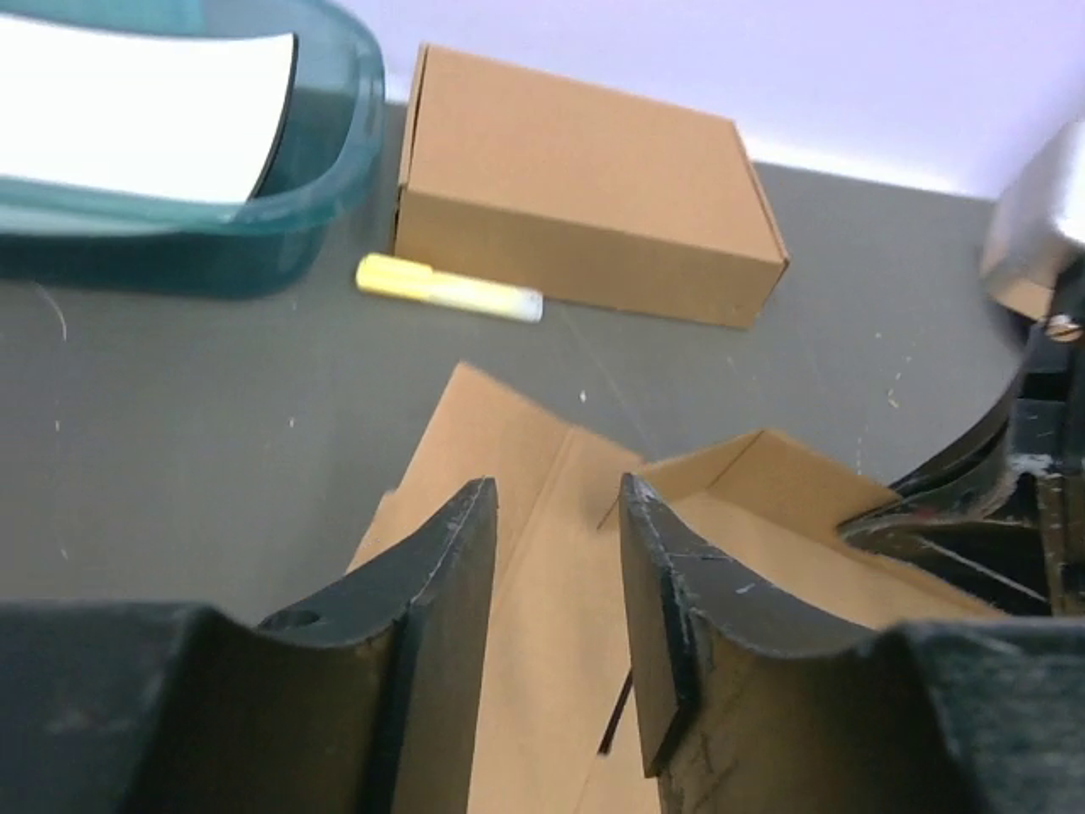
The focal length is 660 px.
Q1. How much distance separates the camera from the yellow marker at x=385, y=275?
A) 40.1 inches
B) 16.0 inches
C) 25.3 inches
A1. B)

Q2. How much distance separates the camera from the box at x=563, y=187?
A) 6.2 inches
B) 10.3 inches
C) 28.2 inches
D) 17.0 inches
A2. D)

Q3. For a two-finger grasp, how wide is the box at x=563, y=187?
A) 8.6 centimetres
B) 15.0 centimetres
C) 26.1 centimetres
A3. C)

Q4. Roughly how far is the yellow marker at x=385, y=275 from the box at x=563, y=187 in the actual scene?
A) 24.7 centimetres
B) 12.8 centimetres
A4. B)

